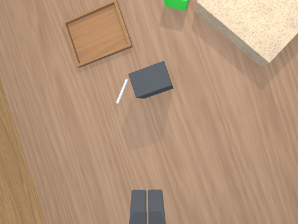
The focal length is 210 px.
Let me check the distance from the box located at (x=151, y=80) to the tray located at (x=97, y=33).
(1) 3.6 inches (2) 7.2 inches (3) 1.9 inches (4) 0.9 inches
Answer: (2) 7.2 inches
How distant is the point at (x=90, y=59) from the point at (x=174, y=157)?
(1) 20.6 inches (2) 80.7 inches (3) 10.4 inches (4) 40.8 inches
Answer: (3) 10.4 inches
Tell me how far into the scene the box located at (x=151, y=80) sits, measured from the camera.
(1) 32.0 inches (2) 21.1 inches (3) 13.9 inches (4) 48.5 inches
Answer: (3) 13.9 inches
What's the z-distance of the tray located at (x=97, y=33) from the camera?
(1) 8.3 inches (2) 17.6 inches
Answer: (2) 17.6 inches
